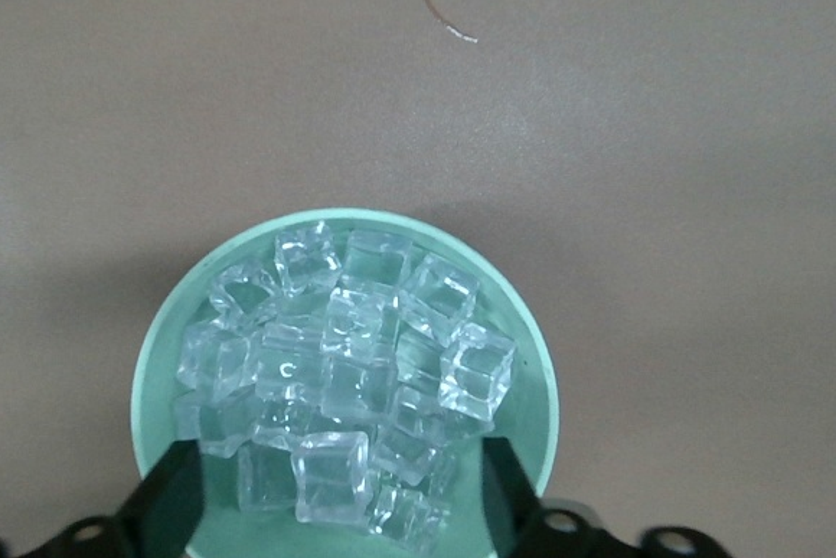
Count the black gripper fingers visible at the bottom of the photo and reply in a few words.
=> Two gripper fingers
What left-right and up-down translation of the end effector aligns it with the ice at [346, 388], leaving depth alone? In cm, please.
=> right: 0.0cm, up: 1.0cm
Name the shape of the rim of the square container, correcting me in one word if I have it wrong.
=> Round
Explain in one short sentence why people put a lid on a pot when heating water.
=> A lid traps heat and steam, so the water boils sooner.
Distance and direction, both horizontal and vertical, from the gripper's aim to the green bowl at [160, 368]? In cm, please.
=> left: 5.9cm, up: 2.1cm
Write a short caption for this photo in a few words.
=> Clear cubes in a green bowl
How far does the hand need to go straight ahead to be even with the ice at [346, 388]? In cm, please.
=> 2.9cm
